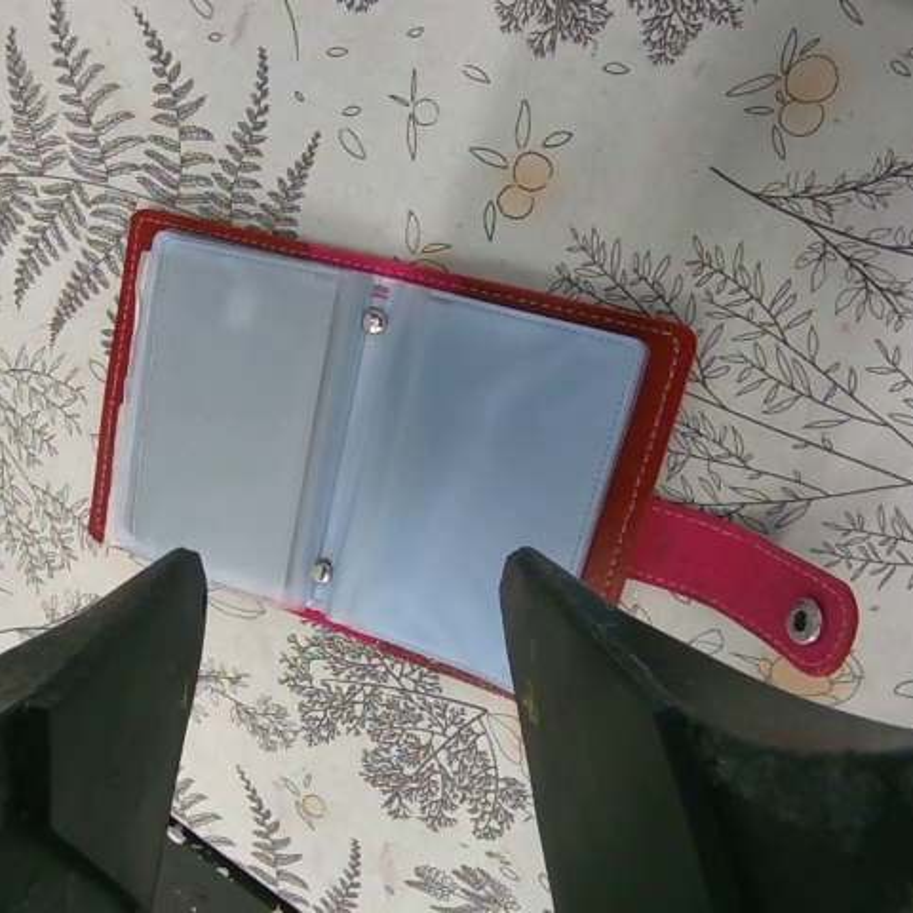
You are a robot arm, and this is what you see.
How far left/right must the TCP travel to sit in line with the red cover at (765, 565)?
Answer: 0.093 m to the right.
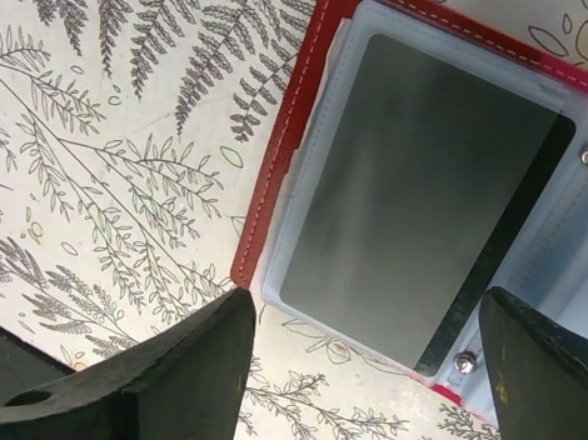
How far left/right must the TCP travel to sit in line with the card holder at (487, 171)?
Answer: 0.030 m to the right.
